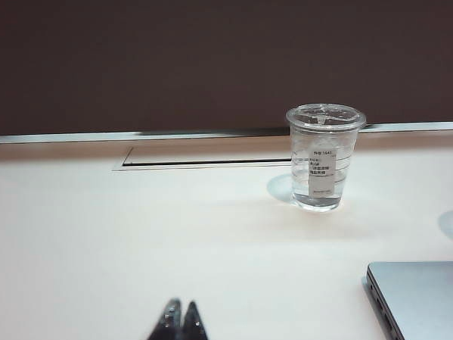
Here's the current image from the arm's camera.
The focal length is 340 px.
(1) Is the laptop seen at (411, 292) sitting left or right of the fingertips?
Solution: Measured against the claw, the laptop seen at (411, 292) lies right.
(2) How far forward of the tool tip is the laptop seen at (411, 292), along the tool axis?
Solution: Measured along the approach axis, the fingertips are short of the laptop seen at (411, 292) by 5.9 inches.
